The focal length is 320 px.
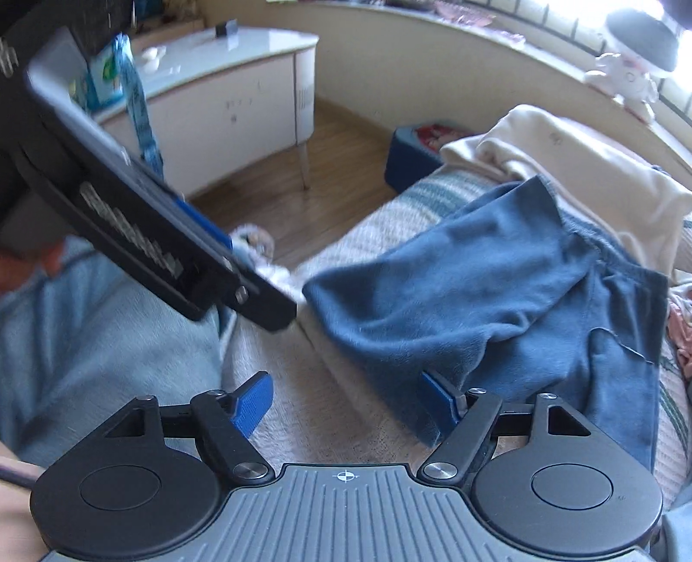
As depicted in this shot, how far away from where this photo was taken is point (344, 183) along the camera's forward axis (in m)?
0.933

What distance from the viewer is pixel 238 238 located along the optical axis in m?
0.590

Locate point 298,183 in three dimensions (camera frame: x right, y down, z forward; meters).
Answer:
(-0.149, -0.346, 0.918)

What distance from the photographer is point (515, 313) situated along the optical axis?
0.200 meters

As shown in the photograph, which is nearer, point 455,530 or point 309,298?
point 455,530

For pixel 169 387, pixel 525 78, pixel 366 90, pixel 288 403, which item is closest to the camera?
pixel 169 387

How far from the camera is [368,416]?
0.577ft

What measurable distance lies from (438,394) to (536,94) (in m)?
0.815

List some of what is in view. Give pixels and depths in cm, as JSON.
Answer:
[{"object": "white cabinet", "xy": [225, 100], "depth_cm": 48.1}]

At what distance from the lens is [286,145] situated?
2.228ft

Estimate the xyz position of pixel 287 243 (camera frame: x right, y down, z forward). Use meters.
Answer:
(-0.150, -0.139, 0.781)

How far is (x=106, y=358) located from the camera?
14.5cm

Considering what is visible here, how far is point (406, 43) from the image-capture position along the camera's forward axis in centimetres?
72.5

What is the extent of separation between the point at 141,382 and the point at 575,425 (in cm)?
19.1

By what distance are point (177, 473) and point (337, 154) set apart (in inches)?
43.66

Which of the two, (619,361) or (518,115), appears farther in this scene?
(518,115)

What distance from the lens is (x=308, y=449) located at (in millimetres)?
171

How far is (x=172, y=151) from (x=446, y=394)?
1.940 feet
